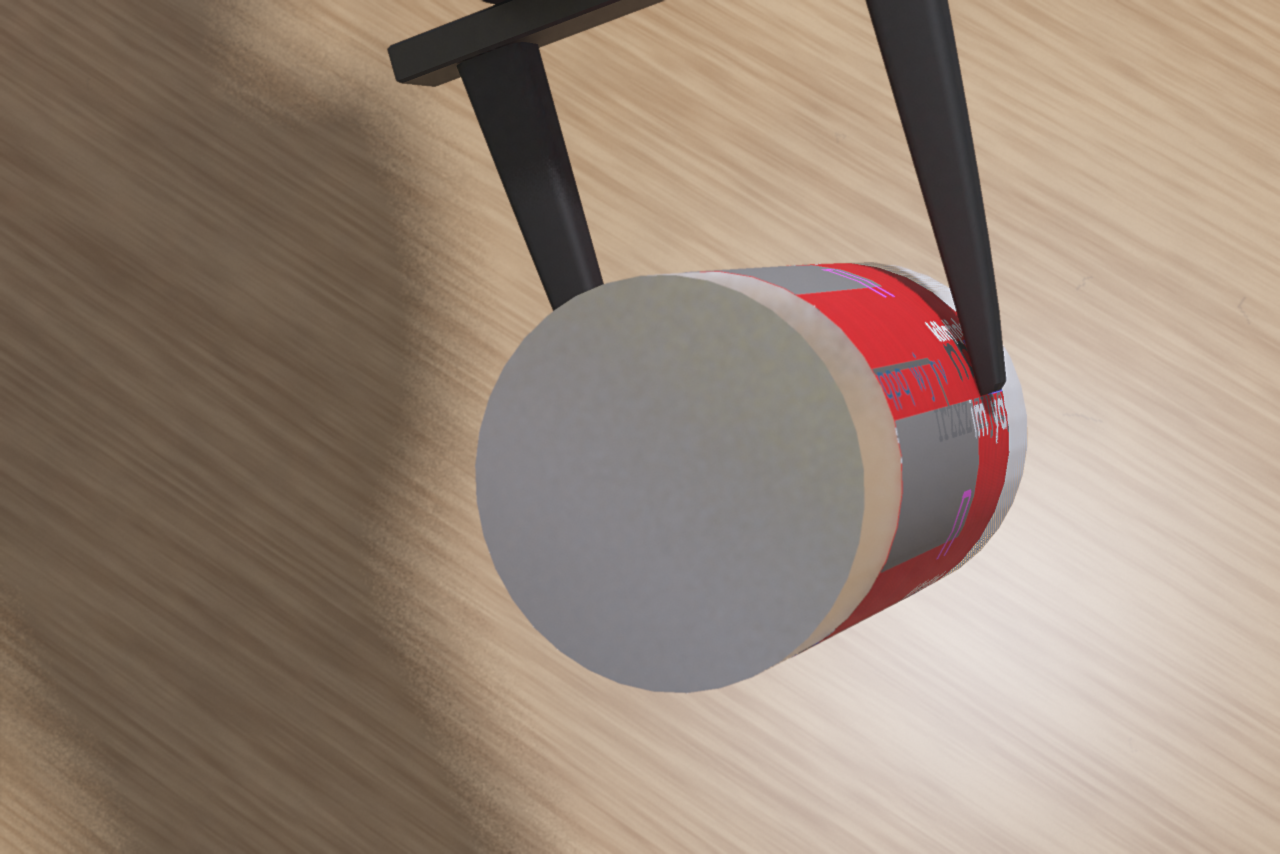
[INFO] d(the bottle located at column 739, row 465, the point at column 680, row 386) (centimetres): 1.2
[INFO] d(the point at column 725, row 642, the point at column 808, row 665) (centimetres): 28.6
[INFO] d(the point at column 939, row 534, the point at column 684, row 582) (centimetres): 4.4
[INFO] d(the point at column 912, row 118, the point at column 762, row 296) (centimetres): 5.5
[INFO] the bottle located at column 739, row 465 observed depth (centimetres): 28.4
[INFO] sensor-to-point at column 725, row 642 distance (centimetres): 28.7
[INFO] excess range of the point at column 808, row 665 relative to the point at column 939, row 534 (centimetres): 25.5
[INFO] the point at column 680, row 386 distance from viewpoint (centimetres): 28.6
